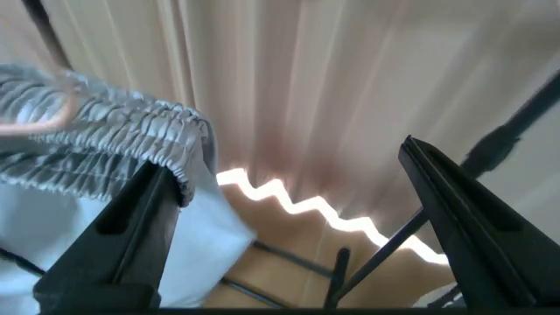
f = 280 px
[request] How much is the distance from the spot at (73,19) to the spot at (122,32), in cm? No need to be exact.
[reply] ~13 cm
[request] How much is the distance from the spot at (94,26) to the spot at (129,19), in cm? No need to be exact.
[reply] ~12 cm
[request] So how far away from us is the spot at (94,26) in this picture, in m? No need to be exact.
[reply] It's 0.71 m away.
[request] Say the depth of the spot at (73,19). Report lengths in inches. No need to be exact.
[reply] About 28 in.
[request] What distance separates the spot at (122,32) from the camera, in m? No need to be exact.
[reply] It's about 0.70 m away.
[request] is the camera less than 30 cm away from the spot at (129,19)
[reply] no
